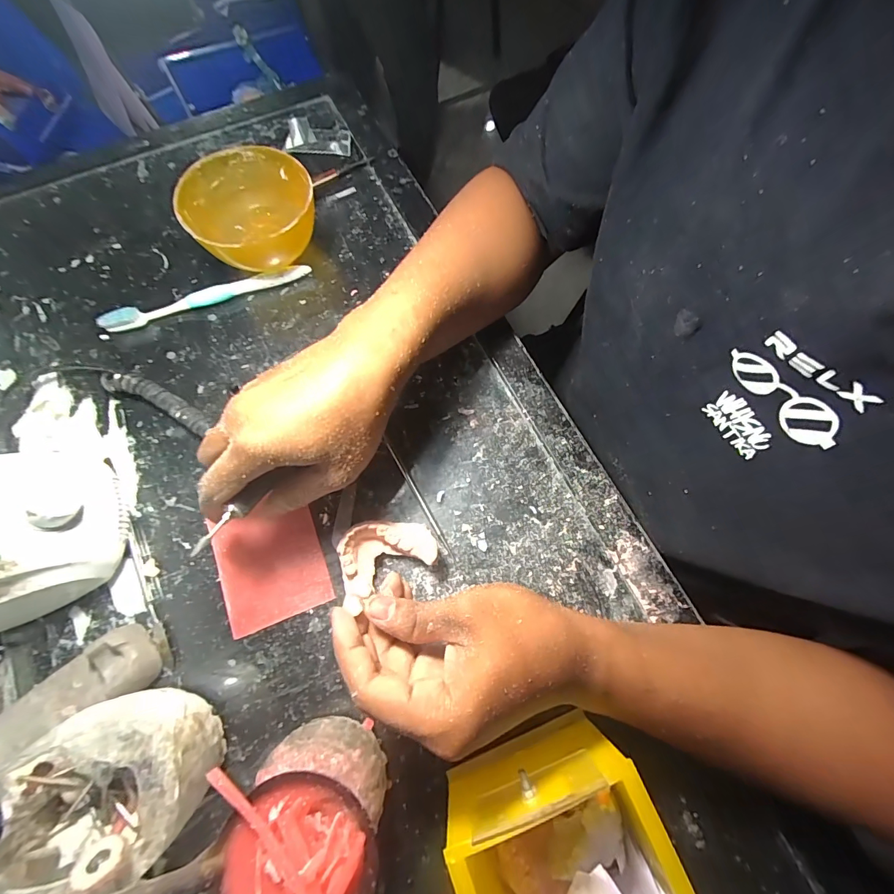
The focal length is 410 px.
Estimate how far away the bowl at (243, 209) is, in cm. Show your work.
Edge pixels: (172, 207), (314, 207)
Actual size across the line of sight ~ 13.0 cm
Size in the image = 314 - 172 = 142 px
Distance = focal length * actual size / size in the image = 410 * 13.0 / 142 = 37.5 cm
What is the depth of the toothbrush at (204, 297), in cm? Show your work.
Edge pixels: (97, 324), (310, 273)
Actual size across the line of sight ~ 20.3 cm
Size in the image = sqrt((310 - 97)**2 + (324 - 273)**2) = 219 px
Distance = focal length * actual size / size in the image = 410 * 20.3 / 219 = 38.0 cm
